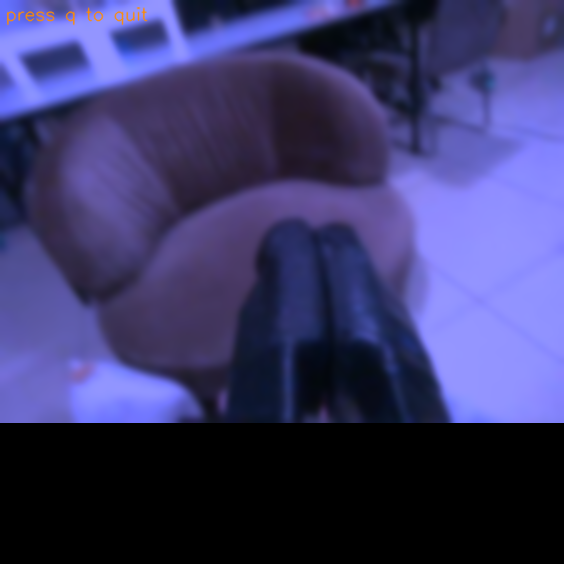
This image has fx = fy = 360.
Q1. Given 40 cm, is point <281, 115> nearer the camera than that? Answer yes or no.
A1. No.

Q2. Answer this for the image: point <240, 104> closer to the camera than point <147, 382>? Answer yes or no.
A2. No.

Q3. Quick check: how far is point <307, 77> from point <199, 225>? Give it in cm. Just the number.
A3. 47.5

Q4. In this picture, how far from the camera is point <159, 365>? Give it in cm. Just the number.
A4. 66.3

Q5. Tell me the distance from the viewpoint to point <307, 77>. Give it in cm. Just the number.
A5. 93.0

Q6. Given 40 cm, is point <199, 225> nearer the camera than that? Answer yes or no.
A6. No.

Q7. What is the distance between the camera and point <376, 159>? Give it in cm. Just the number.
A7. 91.2

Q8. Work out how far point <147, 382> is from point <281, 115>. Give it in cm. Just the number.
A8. 69.9

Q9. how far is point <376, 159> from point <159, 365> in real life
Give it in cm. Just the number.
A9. 67.0

